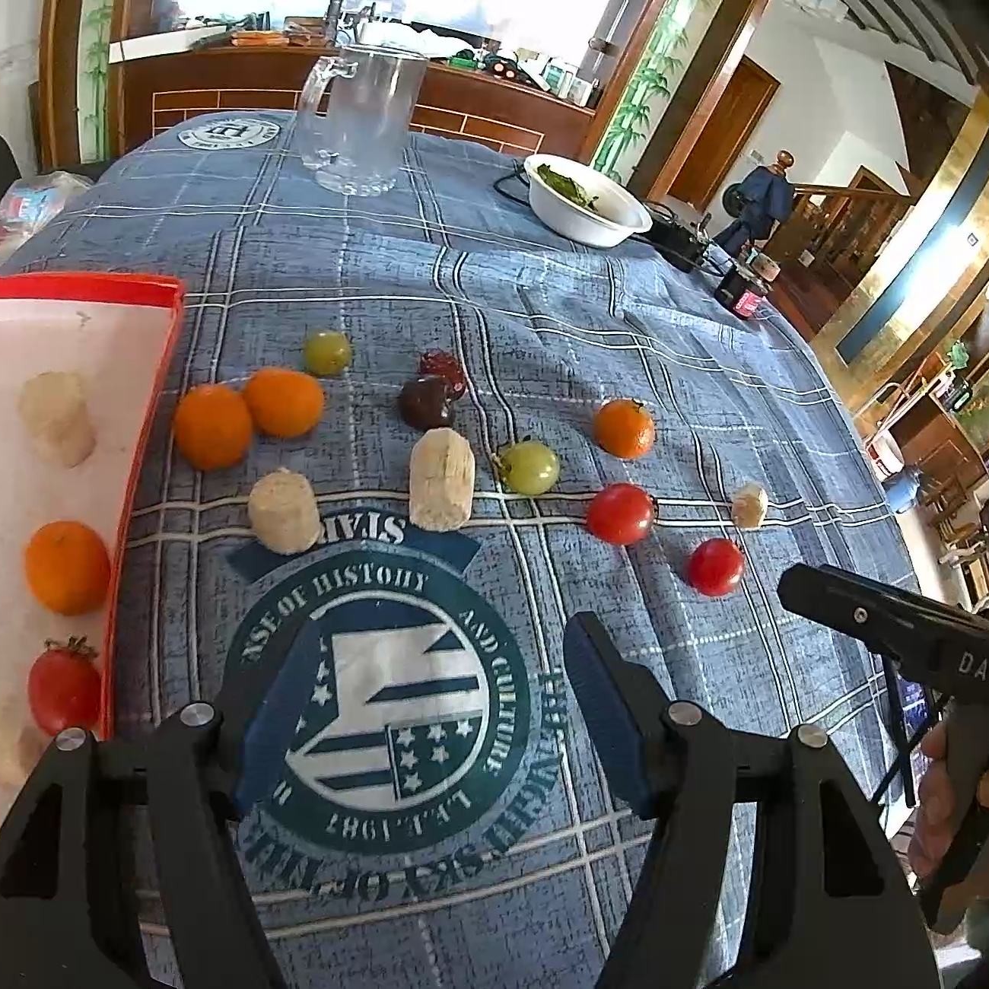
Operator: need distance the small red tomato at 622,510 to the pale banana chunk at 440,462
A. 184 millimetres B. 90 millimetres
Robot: B.
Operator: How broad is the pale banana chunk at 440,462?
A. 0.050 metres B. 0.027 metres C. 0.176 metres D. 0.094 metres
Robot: B.
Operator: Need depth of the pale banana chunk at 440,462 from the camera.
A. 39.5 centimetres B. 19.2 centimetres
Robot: B.
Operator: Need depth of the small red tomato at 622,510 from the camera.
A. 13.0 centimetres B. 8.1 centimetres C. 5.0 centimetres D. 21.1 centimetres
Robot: D.
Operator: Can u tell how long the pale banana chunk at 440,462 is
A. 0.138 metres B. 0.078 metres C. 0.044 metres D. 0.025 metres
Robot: C.
